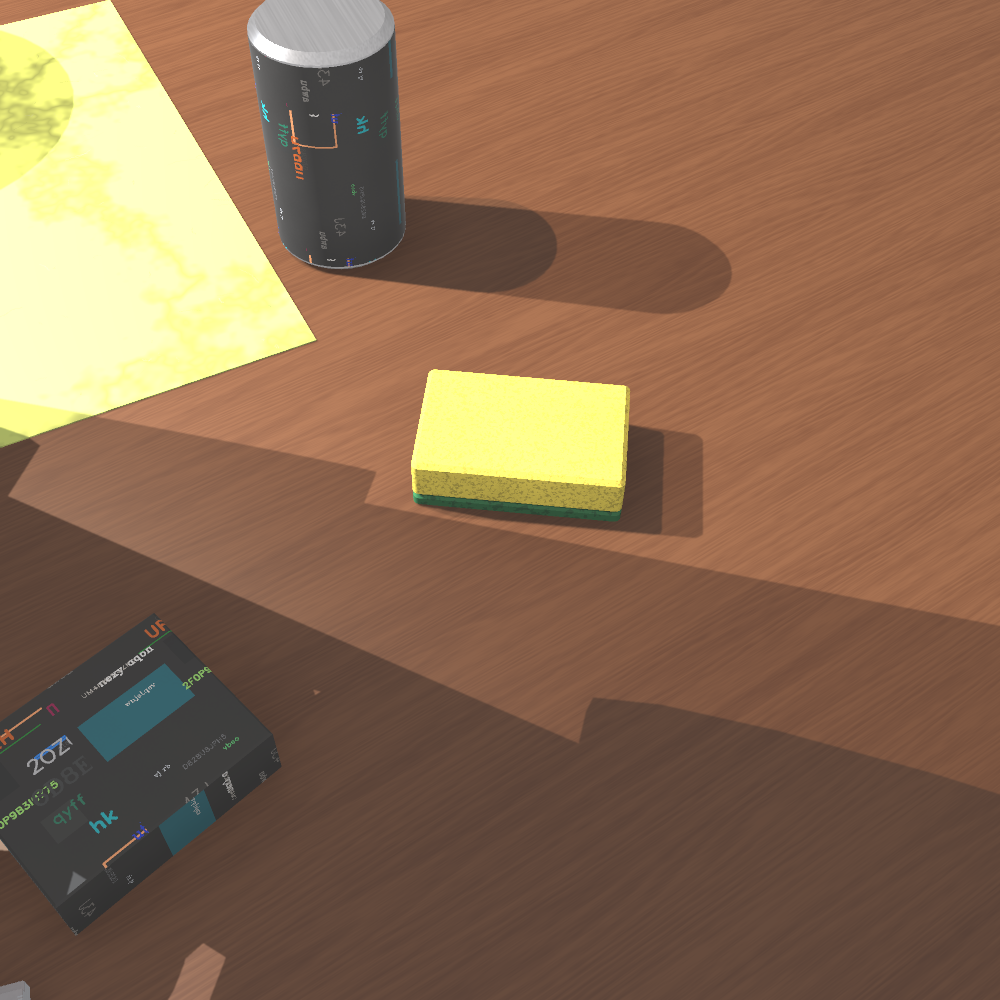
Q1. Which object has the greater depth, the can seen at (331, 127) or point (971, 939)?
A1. the can seen at (331, 127)

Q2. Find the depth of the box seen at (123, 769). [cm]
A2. 42.1 cm

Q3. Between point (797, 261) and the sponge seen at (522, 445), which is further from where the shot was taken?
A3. point (797, 261)

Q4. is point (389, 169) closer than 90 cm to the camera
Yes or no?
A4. yes

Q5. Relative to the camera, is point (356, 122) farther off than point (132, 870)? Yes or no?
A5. yes

